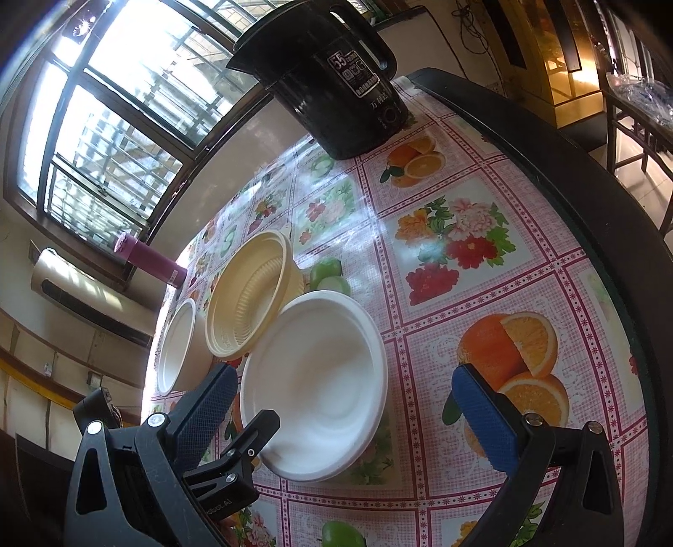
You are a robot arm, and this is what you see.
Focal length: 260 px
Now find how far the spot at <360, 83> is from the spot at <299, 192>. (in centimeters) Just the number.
19.5

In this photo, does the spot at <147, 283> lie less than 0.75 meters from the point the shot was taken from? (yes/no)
No

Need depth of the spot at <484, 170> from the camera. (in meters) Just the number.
0.193

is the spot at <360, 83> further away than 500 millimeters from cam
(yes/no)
No

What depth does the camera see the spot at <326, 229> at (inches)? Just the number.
11.5

